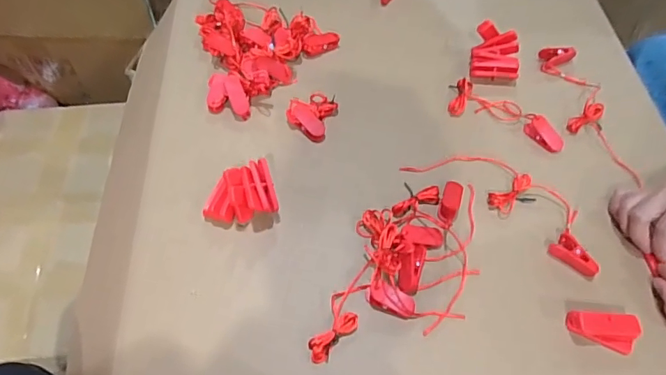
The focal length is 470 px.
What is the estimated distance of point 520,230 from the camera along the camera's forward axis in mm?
514

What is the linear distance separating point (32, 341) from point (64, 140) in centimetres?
33.1

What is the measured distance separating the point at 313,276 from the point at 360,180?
13.0cm

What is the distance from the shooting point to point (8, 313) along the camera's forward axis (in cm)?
65.8

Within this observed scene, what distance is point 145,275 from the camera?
485mm

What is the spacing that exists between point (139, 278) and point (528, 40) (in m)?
0.60

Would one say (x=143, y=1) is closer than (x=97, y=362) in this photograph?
No

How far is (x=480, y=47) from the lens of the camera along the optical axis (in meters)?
0.62

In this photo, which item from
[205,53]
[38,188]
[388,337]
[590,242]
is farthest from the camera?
[38,188]

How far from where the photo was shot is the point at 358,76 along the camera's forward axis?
617mm

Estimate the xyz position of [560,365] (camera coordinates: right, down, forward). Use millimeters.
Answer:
(218, 170, 457)

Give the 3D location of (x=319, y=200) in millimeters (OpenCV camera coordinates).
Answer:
(-15, 14, 536)

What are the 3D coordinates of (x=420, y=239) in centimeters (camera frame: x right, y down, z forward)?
(9.0, 5.3, 48.6)

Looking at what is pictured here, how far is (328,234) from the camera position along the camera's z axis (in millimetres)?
507

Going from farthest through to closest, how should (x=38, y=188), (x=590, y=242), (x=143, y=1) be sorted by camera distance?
(x=143, y=1) > (x=38, y=188) > (x=590, y=242)

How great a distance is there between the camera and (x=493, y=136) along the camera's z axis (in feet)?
1.89

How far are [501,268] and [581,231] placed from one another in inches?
4.03

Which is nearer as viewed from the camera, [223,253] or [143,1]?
[223,253]

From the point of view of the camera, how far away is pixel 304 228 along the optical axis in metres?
0.51

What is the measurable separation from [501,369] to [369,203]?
0.692 feet

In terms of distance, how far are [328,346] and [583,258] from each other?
26.8 centimetres

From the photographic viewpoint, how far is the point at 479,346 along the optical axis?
1.518 feet

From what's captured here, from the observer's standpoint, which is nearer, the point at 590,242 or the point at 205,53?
the point at 590,242
